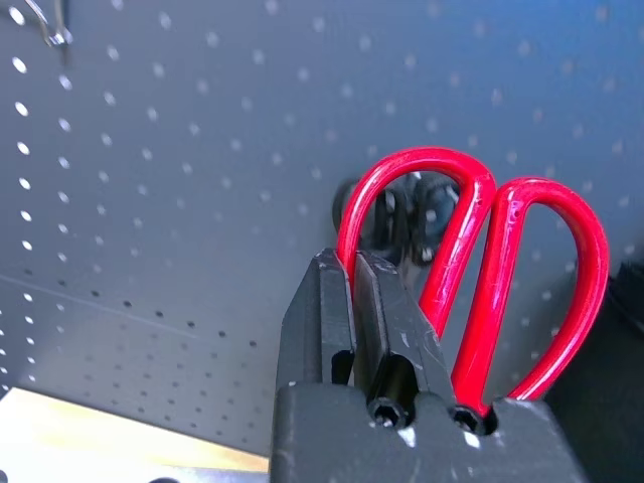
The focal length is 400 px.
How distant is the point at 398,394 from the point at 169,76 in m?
0.199

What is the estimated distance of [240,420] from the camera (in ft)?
1.133

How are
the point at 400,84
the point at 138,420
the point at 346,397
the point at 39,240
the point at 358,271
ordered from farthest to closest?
the point at 138,420
the point at 39,240
the point at 400,84
the point at 358,271
the point at 346,397

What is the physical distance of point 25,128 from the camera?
22.8cm

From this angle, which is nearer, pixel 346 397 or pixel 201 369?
pixel 346 397

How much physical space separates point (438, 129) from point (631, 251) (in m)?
0.144

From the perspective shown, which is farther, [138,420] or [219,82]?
[138,420]

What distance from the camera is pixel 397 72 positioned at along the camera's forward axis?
0.198 m

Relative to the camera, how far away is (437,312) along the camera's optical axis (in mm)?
112

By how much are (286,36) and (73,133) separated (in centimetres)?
13.4

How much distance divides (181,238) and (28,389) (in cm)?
22.9

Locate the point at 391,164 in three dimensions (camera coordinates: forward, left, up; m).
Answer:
(0.117, -0.021, 0.024)

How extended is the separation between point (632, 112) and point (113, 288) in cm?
33.2

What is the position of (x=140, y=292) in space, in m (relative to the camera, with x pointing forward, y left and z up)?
(0.282, 0.127, -0.034)

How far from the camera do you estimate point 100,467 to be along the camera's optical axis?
1.061 feet

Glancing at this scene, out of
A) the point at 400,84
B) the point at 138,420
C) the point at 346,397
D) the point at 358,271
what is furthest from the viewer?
the point at 138,420

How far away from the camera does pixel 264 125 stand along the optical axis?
0.710 feet

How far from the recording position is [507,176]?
22.1cm

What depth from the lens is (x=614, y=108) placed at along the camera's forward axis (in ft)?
0.655

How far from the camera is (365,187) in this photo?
116mm

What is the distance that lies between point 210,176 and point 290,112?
6.1 centimetres

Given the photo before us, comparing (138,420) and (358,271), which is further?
(138,420)

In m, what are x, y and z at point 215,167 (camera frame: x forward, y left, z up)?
(0.231, 0.060, 0.045)
